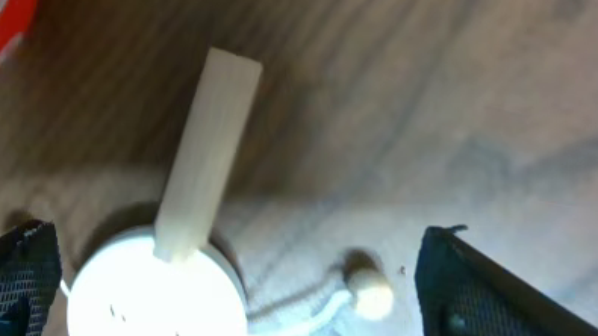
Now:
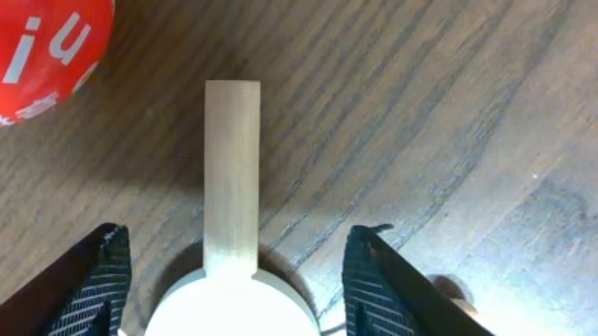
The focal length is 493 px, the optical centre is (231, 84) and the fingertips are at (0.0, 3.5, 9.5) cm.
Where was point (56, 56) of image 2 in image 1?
out of view
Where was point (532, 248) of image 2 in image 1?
[459, 205]
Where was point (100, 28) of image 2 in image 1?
out of view
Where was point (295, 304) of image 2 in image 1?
[229, 273]
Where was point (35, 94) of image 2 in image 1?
out of view
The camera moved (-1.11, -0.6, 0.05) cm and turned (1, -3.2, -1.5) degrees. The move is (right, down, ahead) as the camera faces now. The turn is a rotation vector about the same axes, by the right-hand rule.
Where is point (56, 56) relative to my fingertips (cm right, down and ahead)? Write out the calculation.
In image 1: out of view, so can't triangulate
Estimated depth ≈ 10.7 cm
Right of the camera = (x − centre x) × depth ÷ focal length = (56 − 231) × 10.7 ÷ 493 = -3.8 cm
Down from the camera = (y − centre y) × depth ÷ focal length = (56 − 84) × 10.7 ÷ 493 = -0.6 cm
From the fingertips = (right, down, depth) − fingertips = (-3.8, -0.6, 10.7) − (0.0, 3.5, 9.5) = (-3.8, -4.1, 1.2) cm
Between the fingers? no
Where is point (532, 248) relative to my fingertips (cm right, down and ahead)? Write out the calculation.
In image 1: (459, 205)
Lens distortion: small
Corrected for the turn = (459, 205) rotated by (-1, 3.2, 1.5) degrees = (491, 224)
Disparity in x = 491 − 532 = -41 px
Pixels from centre = 491 − 231 = 260 px
Depth = (focal length × move right − pixels from centre × move ahead) ÷ disparity = (493 × (-1.11) − 260 × 0.05) ÷ (-41) = (-547.23 − 13) ÷ (-41) = -560.23 ÷ (-41) = 13.7 cm
Right of the camera = (x − centre x) × depth ÷ focal length = (532 − 231) × 13.7 ÷ 493 = 8.4 cm
Down from the camera = (y − centre y) × depth ÷ focal length = (248 − 84) × 13.7 ÷ 493 = 4.6 cm
From the fingertips = (right, down, depth) − fingertips = (8.4, 4.6, 13.7) − (0.0, 3.5, 9.5) = (8.4, 1.1, 4.2) cm
Between the fingers? no
